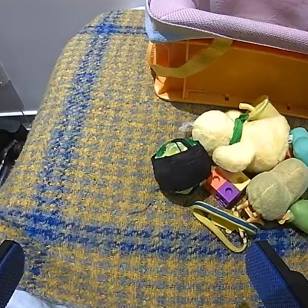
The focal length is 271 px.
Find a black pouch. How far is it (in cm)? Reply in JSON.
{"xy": [179, 167], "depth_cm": 27.6}
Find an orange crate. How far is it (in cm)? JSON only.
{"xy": [243, 83], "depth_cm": 31.2}
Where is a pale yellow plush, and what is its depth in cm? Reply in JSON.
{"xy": [243, 141], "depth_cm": 27.7}
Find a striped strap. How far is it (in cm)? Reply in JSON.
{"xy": [219, 220], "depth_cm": 27.5}
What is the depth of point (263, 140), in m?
0.269
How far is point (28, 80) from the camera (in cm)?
66.0
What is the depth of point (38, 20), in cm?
51.0
